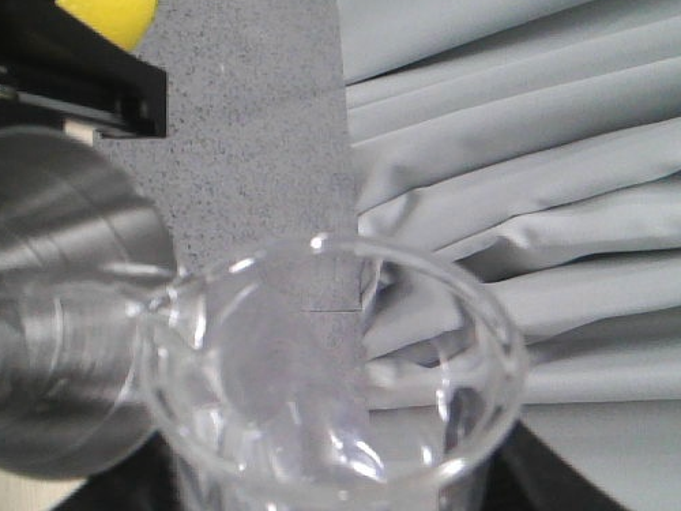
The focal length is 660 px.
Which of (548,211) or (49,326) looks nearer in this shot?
(49,326)

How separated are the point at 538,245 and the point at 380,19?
0.826ft

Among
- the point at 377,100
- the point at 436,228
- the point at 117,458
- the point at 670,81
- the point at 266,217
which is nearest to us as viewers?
the point at 117,458

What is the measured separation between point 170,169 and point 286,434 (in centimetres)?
27.0

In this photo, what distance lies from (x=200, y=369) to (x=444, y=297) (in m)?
0.037

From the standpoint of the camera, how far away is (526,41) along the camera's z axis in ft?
1.859

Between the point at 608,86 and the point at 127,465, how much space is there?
19.30 inches

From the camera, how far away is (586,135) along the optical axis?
52.4 centimetres

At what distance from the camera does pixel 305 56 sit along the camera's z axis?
0.536 m

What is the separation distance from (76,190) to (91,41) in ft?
0.222

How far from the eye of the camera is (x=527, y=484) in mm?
82

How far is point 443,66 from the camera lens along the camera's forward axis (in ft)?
1.919

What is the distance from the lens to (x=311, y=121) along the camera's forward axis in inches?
20.88

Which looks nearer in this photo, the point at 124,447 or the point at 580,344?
the point at 124,447

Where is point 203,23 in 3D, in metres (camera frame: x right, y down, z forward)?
(-0.084, -0.141, 0.409)

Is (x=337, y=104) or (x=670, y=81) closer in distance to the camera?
(x=670, y=81)

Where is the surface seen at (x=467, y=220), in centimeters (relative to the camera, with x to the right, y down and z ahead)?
(10.2, -2.8, 53.4)

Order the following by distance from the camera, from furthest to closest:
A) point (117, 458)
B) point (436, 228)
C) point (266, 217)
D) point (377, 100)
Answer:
point (377, 100) > point (436, 228) > point (266, 217) > point (117, 458)

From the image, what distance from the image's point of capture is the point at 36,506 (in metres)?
0.238

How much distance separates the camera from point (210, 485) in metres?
0.088

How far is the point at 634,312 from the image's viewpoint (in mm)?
475

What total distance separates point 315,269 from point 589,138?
478 mm

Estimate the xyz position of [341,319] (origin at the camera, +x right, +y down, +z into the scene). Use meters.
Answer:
(0.000, 0.010, 0.104)
